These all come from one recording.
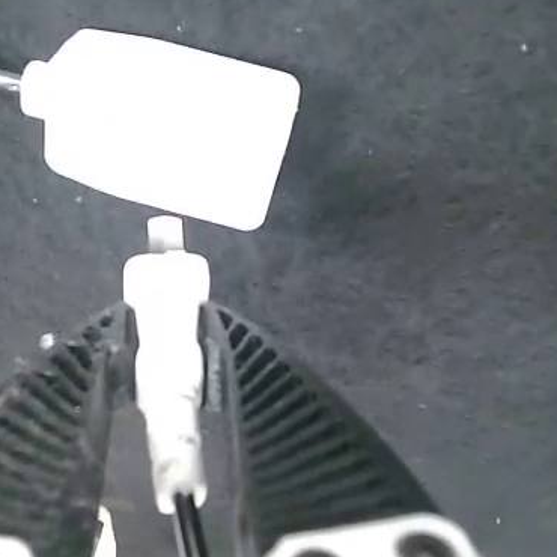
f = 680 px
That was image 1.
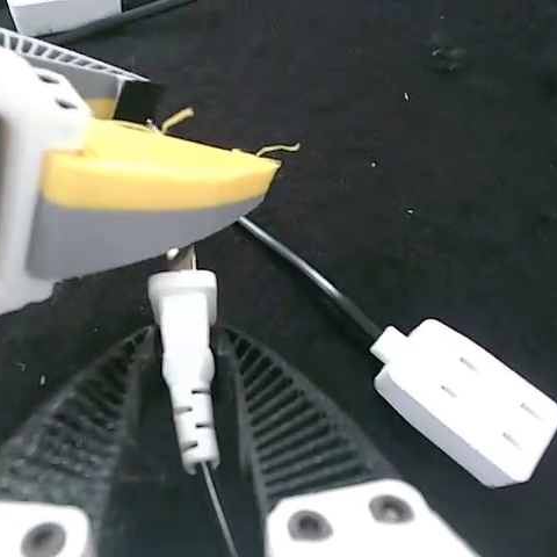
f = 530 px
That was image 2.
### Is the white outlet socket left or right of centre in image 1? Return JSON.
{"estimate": "left"}

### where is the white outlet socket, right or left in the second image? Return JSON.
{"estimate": "right"}

